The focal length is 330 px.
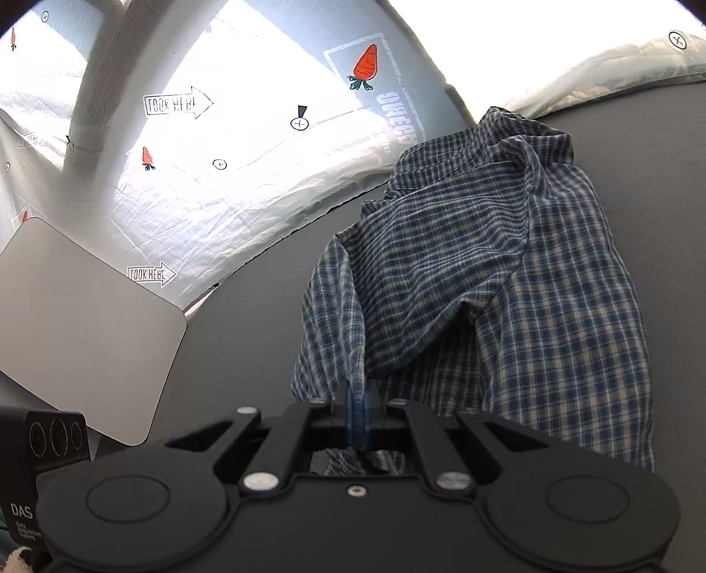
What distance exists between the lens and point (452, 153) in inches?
14.58

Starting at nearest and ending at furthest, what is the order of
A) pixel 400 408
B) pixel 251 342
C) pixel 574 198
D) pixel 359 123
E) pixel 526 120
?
pixel 400 408, pixel 574 198, pixel 526 120, pixel 359 123, pixel 251 342

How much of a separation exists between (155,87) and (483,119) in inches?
19.70

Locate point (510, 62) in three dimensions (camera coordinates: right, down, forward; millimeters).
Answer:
(178, -292, 282)

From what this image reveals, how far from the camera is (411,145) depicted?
442 mm

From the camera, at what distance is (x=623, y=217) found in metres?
0.20

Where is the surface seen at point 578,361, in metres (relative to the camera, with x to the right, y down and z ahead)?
(0.120, 0.030, 0.151)

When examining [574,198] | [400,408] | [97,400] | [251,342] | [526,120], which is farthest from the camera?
[97,400]

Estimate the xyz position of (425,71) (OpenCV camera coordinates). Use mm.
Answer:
(79, -290, 325)

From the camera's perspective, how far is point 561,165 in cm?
24.1

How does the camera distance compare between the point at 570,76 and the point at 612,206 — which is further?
the point at 570,76

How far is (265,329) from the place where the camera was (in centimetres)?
47.1

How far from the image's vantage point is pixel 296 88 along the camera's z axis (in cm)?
38.0

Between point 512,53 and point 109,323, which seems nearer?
point 512,53

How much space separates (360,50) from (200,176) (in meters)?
0.40

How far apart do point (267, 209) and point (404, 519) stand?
639 mm

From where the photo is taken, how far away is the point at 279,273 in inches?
21.32

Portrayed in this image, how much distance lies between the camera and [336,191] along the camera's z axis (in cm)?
53.4

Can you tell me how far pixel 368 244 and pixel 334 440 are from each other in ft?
0.79

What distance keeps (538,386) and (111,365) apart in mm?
820

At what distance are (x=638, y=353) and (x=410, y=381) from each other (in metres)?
0.16

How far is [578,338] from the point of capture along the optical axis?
157 millimetres

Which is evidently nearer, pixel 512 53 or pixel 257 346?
pixel 512 53
